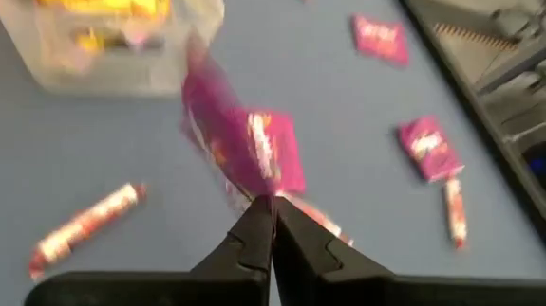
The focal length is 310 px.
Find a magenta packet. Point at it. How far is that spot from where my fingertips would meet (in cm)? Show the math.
Where the fingertips would meet: at (273, 206), depth ≈ 10.9 cm
Magenta packet: at (424, 141), depth ≈ 34.7 cm
Forward = object depth - fingertip depth = 34.7 - 10.9 = 23.8 cm
Right of the fingertips ≈ 19.4 cm
Down from the fingertips ≈ -3.3 cm
Distance = √(forward² + right² + down²) = √(23.8² + 19.4² + (-3.3)²) = 30.9 cm
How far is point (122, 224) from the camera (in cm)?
20.6
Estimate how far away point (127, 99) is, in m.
0.252
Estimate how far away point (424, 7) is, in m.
2.590
